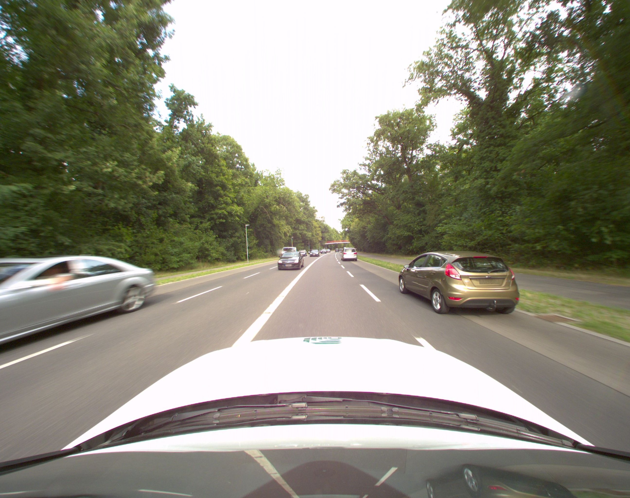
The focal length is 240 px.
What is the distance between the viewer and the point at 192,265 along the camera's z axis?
904 inches

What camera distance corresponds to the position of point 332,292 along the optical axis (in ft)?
27.8

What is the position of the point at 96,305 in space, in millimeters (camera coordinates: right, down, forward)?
(-4798, 1230, 5070)

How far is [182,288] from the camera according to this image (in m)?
9.81

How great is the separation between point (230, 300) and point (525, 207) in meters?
18.4

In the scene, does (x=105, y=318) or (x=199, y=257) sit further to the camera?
(x=199, y=257)

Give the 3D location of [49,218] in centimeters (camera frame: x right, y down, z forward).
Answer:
(-1381, -147, 1206)

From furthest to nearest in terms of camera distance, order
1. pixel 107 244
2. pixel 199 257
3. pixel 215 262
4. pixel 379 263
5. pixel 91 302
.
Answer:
1. pixel 215 262
2. pixel 199 257
3. pixel 379 263
4. pixel 107 244
5. pixel 91 302

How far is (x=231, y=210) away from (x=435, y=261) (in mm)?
29053

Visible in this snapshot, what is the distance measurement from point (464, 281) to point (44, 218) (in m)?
19.3

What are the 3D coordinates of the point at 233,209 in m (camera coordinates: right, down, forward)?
(-11.30, -4.94, 30.96)

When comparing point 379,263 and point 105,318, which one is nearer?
point 105,318

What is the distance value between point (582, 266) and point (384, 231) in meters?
31.5

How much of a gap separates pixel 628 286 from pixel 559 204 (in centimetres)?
498

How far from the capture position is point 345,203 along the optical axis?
137 feet

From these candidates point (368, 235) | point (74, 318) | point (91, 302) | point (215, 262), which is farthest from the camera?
point (368, 235)

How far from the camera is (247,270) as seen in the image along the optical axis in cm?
1860

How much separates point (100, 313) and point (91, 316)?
237 millimetres

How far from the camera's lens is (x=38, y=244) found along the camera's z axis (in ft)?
36.4

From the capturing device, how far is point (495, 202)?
62.8 ft

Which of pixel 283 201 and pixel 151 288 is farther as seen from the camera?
pixel 283 201

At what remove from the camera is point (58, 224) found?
38.7 ft

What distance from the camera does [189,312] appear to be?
5.89 meters
